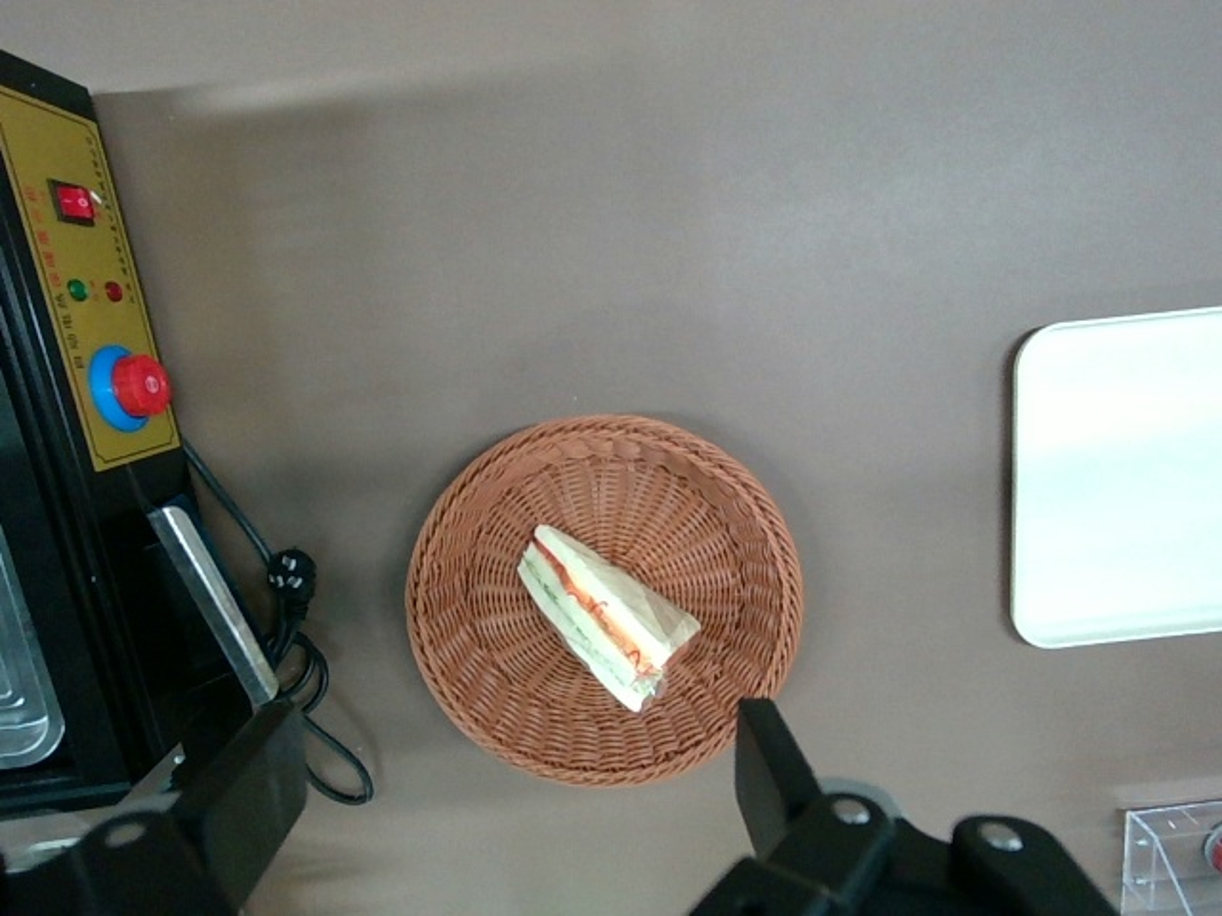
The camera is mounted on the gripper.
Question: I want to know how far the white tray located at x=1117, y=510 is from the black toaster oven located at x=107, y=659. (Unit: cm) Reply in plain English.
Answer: The black toaster oven located at x=107, y=659 lies at a distance from the white tray located at x=1117, y=510 of about 74.0 cm.

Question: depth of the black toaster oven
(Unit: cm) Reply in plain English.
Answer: The black toaster oven is at a depth of 46.8 cm.

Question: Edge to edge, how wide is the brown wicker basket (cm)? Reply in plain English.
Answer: The span of the brown wicker basket from edge to edge is 29.0 cm.

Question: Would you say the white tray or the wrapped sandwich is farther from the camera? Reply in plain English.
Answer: Between the wrapped sandwich and the white tray, the one that lies farther from the camera is the white tray.

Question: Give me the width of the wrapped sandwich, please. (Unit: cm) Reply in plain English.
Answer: The breadth of the wrapped sandwich is about 7.1 cm.

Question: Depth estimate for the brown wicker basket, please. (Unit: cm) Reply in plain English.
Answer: The estimated depth of the brown wicker basket from the camera is 57.3 cm.

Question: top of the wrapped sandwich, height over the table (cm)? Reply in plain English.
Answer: The top of the wrapped sandwich is 12.3 cm above the table.

